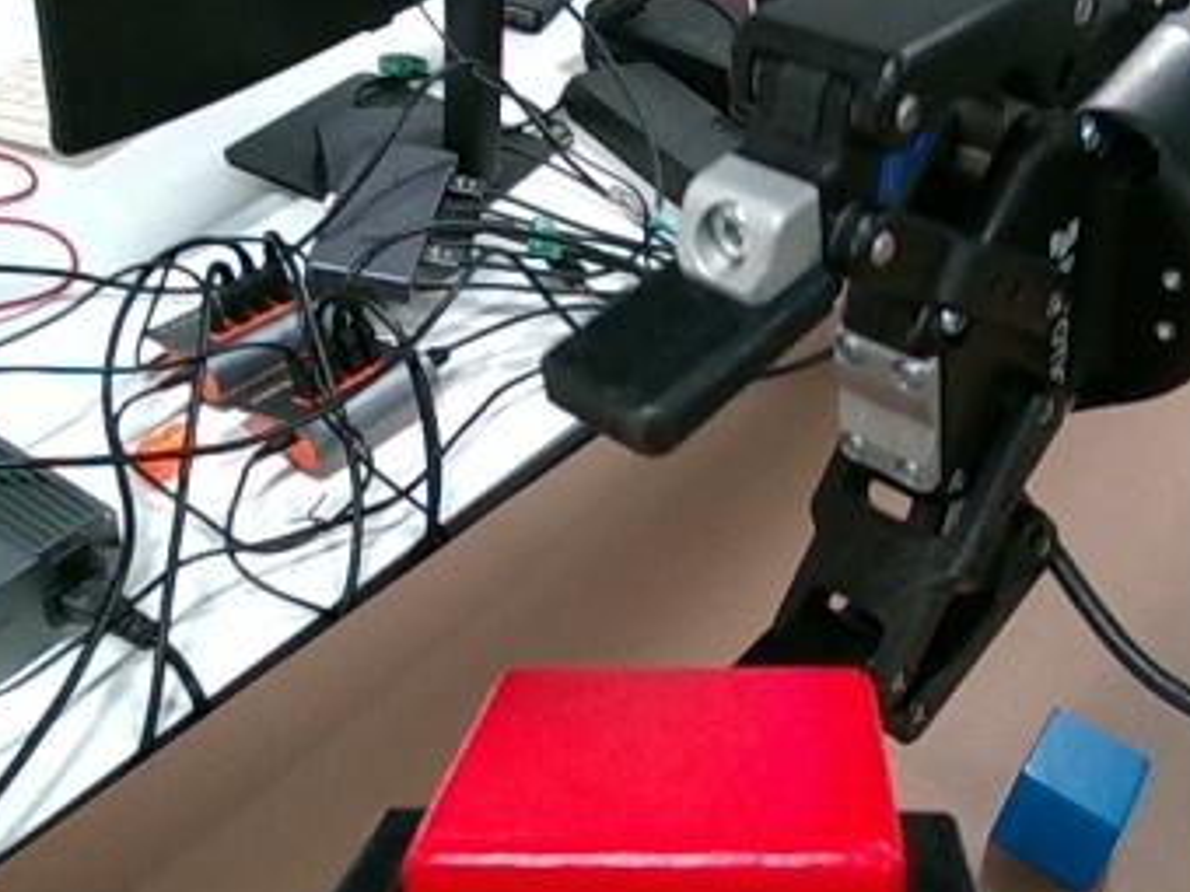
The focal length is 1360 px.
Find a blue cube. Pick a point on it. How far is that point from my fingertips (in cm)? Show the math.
Where the fingertips would meet: at (664, 884), depth ≈ 16.4 cm
Blue cube: at (1076, 792), depth ≈ 59.9 cm
Ahead = object depth − fingertip depth = 59.9 − 16.4 = 43.5 cm
Right of the fingertips ≈ 15.5 cm
Down from the fingertips ≈ 12.4 cm
Distance = √(ahead² + right² + down²) = √(43.5² + 15.5² + 12.4²) = 47.8 cm
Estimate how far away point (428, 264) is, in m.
0.85
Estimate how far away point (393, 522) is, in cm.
71.4
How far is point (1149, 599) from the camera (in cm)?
77.6
